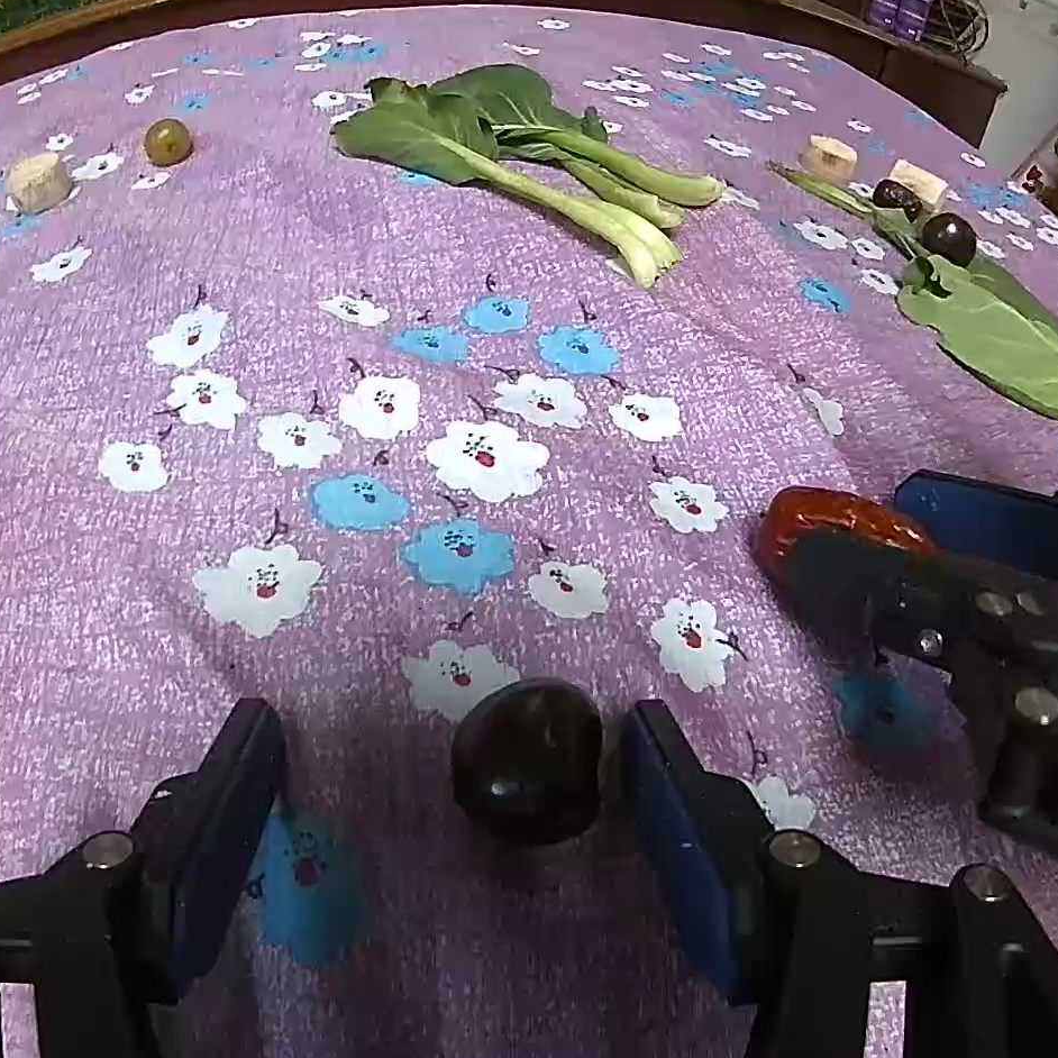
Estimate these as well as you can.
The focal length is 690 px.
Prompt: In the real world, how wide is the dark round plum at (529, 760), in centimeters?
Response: 2.5 centimeters

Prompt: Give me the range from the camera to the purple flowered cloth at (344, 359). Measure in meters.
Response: 0.182 meters

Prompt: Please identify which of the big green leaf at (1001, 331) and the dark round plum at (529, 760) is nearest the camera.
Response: the dark round plum

